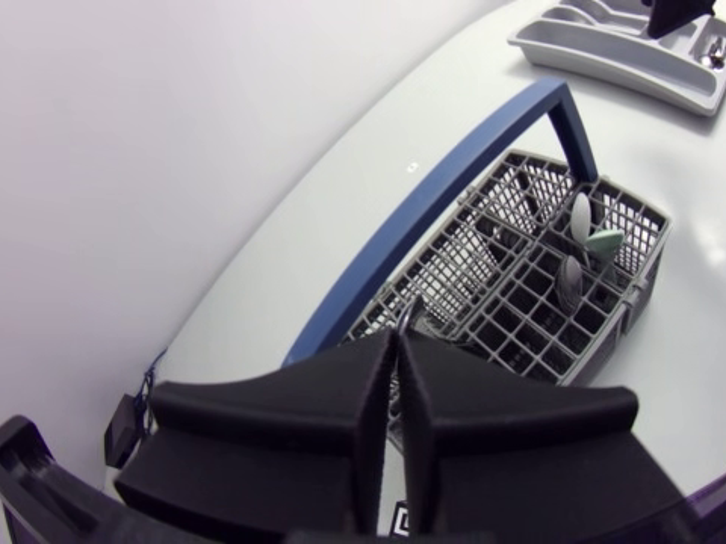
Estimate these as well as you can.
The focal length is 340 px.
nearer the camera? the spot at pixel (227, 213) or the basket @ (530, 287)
basket @ (530, 287)
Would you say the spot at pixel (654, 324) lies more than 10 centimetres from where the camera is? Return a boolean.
true
